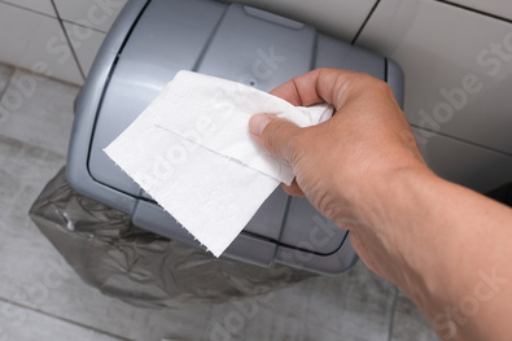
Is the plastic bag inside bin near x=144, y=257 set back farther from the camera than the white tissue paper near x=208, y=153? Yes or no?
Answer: Yes.
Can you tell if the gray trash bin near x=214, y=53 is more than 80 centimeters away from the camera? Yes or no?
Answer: No.
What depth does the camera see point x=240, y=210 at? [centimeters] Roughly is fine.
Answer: Looks like 39 centimeters.
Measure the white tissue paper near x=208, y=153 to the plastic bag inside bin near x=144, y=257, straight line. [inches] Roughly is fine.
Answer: The distance is about 8 inches.
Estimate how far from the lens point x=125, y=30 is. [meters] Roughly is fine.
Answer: About 0.47 meters.
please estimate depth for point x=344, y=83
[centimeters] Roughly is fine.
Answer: Somewhere near 40 centimeters.
